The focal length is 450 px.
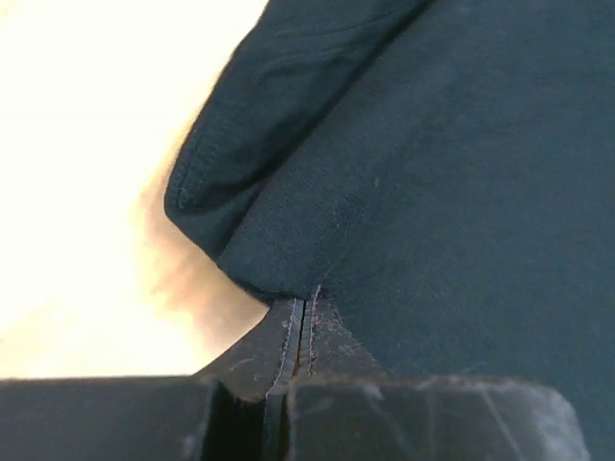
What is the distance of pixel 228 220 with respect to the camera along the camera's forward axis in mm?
149

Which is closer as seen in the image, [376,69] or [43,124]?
[43,124]

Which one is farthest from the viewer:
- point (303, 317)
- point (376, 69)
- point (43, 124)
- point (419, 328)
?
point (419, 328)

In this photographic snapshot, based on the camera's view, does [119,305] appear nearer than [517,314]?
Yes

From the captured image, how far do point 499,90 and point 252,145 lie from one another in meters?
0.094

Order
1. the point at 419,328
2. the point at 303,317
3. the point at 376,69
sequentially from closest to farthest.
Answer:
the point at 303,317 < the point at 376,69 < the point at 419,328

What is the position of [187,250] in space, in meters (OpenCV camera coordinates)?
(-0.040, 0.007, 0.153)

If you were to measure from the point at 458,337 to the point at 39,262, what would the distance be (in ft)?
0.508

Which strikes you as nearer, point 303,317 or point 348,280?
point 303,317

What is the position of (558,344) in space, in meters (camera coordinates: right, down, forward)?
(0.112, 0.051, 0.195)

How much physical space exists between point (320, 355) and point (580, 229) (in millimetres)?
153

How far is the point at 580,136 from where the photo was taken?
0.583ft

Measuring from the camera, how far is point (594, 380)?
0.201 m

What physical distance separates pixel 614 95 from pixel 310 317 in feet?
0.519

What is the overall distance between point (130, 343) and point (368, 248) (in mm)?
90

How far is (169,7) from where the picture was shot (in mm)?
133

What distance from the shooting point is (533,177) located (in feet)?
0.579

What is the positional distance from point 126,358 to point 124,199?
5.7 cm

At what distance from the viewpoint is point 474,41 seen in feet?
0.522

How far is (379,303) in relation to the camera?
17.2 centimetres

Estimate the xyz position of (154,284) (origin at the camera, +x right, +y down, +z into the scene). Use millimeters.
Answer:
(-52, 18, 154)

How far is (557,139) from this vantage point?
17.6 centimetres

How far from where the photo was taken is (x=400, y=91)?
0.513 ft
